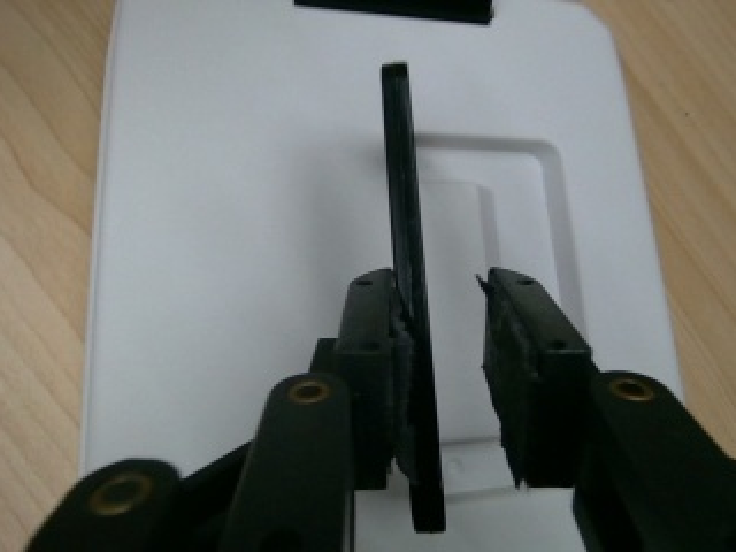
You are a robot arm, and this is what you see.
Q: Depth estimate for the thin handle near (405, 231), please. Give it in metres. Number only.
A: 0.109
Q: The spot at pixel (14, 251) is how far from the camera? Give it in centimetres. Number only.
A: 16.0
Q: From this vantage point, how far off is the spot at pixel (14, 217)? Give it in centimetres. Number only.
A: 16.3
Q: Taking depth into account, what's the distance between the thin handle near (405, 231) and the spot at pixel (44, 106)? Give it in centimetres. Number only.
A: 14.0
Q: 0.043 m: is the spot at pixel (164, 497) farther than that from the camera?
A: Yes.
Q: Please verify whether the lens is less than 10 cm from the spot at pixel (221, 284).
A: No.
